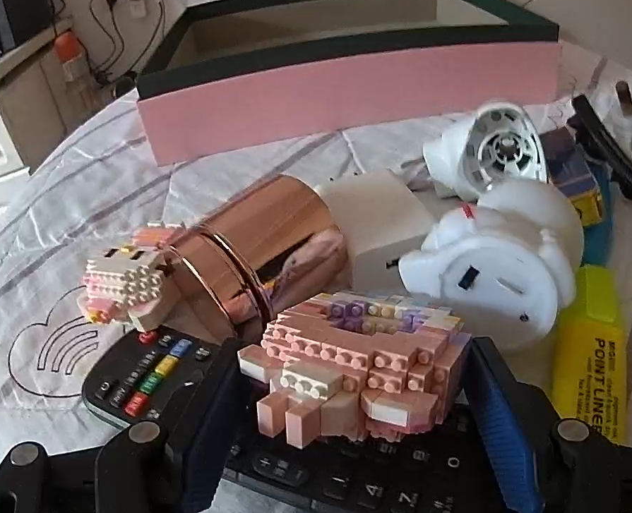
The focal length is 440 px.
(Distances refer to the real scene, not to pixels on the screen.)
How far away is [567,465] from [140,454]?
0.254 ft

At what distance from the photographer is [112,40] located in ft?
3.733

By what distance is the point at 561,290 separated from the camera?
104 mm

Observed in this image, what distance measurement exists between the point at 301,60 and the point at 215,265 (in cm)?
15.2

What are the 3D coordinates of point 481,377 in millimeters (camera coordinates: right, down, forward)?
(38, 29, 93)

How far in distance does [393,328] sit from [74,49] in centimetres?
118.3

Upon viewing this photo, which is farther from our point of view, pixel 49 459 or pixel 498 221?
pixel 498 221

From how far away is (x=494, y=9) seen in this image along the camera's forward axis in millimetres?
298

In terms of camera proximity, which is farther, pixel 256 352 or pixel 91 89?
pixel 91 89

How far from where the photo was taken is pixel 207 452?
79mm

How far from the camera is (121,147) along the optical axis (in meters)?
0.283

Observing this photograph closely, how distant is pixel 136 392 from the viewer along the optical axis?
0.419 ft

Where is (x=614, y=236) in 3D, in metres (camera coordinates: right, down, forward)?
(0.133, -0.007, 0.162)

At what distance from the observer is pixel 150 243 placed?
0.561 feet

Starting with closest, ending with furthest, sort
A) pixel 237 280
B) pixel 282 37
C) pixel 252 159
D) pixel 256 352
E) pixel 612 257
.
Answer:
pixel 256 352
pixel 237 280
pixel 612 257
pixel 252 159
pixel 282 37

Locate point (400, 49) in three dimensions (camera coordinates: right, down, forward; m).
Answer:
(0.048, -0.121, 0.230)

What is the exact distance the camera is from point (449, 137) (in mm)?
179

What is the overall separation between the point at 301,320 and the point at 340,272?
50mm

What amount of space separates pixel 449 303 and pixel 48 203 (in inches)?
9.69

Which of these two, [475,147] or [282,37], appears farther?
[282,37]

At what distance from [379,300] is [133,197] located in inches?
6.69

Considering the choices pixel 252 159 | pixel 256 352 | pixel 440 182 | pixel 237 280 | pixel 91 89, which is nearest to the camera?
pixel 256 352

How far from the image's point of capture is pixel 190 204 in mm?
219
